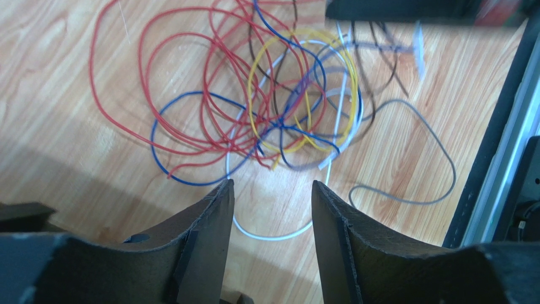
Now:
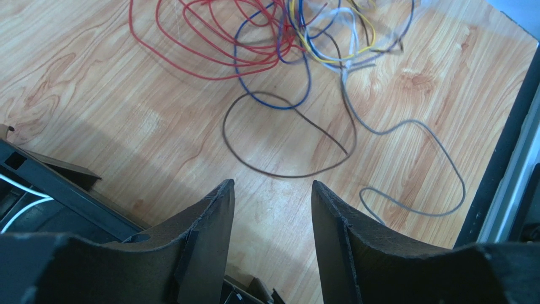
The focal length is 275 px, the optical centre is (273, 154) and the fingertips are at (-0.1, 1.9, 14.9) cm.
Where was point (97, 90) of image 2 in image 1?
[35, 107]
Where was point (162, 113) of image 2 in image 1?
[118, 126]
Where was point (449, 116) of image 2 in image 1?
[440, 94]
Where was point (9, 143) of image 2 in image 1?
out of view
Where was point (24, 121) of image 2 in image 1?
out of view
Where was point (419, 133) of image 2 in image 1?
[408, 118]
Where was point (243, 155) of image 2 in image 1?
[216, 164]
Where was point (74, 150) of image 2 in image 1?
[19, 182]
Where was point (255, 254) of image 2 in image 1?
[240, 269]
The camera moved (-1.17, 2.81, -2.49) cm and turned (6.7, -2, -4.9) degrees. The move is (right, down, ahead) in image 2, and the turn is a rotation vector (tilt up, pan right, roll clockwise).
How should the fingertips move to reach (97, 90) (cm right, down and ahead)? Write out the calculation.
Match in image 1: (35, 107)
Lens distortion: small
Without the rotation = (35, 107) rotated by (-6.7, 2, 4.9) degrees = (58, 122)
Disparity in x = 58 − 97 = -39 px
Pixels from centre = 58 − 273 = -215 px
Depth = (focal length × move right − pixels from centre × move ahead) ÷ disparity = (275 × (-1.17) − (-215) × (-2.49)) ÷ (-39) = (-321.75 − 535.35) ÷ (-39) = -857.1 ÷ (-39) = 22.0 cm
Right of the camera ≈ -14.3 cm
Down from the camera ≈ -5.2 cm
Offset = (right, down, depth) − fingertips = (-14.3, -5.2, 22.0) − (-0.1, 1.9, 14.9) = (-14.2, -7.1, 7.1) cm
Between the fingers? no
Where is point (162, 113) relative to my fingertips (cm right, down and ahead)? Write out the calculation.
Match in image 1: (118, 126)
Lens distortion: small
Without the rotation = (118, 126) rotated by (-6.7, 2, 4.9) degrees = (133, 146)
Disparity in y = 146 − 113 = 33 px
Pixels from centre = 146 − 154 = -8 px
Depth = (focal length × move down − pixels from centre × move ahead) ÷ disparity = (275 × 2.81 − (-8) × (-2.49)) ÷ 33 = (772.75 − 19.92) ÷ 33 = 752.83 ÷ 33 = 22.8 cm
Right of the camera = (x − centre x) × depth ÷ focal length = (162 − 273) × 22.8 ÷ 275 = -9.2 cm
Down from the camera = (y − centre y) × depth ÷ focal length = (113 − 154) × 22.8 ÷ 275 = -3.4 cm
Offset = (right, down, depth) − fingertips = (-9.2, -3.4, 22.8) − (-0.1, 1.9, 14.9) = (-9.1, -5.3, 7.9) cm
Between the fingers? no
